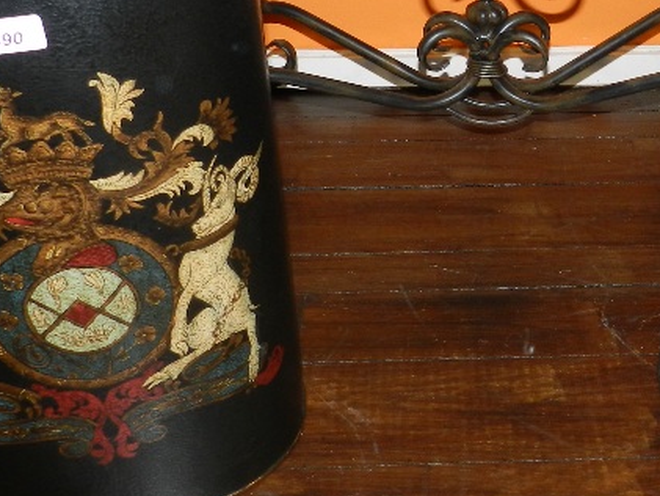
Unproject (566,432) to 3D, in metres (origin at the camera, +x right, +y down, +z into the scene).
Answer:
(0.21, 0.16, 1.00)

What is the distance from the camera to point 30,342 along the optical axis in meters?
0.83

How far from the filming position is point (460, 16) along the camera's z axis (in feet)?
4.53

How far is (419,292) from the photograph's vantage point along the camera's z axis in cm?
119

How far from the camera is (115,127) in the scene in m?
0.75

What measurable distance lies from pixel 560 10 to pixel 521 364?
2.10 feet

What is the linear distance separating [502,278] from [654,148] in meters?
0.35

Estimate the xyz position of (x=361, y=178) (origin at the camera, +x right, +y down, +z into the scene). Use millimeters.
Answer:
(39, -85, 1394)

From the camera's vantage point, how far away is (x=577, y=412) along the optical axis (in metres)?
1.02

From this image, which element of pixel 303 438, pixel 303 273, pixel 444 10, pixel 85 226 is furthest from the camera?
pixel 444 10

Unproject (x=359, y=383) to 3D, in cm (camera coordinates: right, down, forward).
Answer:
(3, 12, 108)

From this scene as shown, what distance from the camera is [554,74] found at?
140 centimetres

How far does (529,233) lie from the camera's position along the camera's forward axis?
1259mm

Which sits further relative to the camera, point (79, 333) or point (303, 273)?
point (303, 273)

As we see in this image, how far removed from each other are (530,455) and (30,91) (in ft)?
1.67

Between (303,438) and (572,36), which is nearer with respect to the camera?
(303,438)

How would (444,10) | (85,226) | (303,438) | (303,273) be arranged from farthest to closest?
(444,10) → (303,273) → (303,438) → (85,226)

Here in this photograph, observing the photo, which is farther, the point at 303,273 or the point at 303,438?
the point at 303,273

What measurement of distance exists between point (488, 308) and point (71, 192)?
1.69ft

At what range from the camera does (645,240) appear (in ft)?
4.04

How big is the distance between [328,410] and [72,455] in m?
0.24

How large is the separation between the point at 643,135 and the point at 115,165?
861 millimetres

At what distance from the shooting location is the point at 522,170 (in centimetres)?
138
